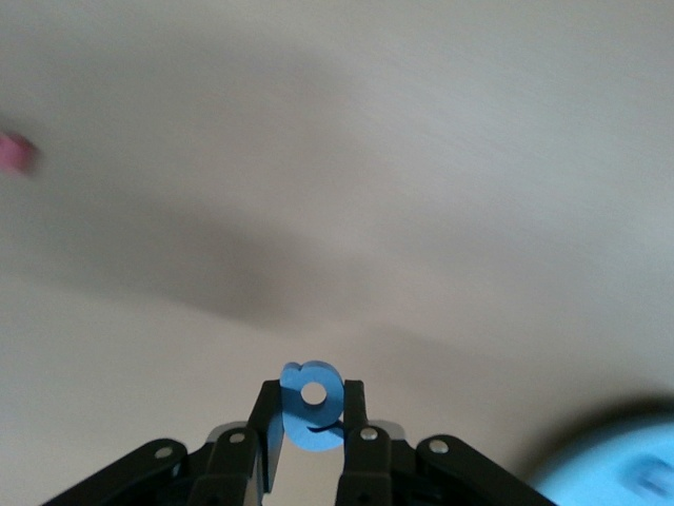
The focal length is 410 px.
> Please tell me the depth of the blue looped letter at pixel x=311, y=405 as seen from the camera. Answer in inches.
6.0 inches
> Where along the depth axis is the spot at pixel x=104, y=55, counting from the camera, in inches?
7.0 inches
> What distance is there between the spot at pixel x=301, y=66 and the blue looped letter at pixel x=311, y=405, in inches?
5.7 inches
